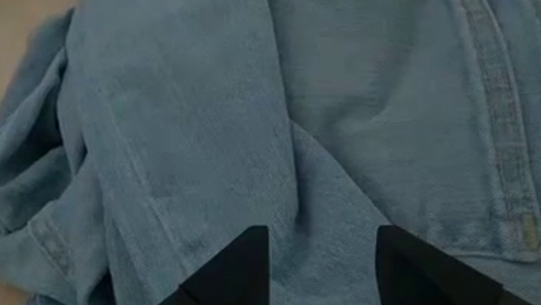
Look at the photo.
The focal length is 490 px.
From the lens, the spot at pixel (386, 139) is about 18.6cm away.
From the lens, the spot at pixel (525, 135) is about 16.9cm away.
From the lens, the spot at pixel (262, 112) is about 19.1cm away.
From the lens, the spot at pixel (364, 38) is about 20.4cm away.
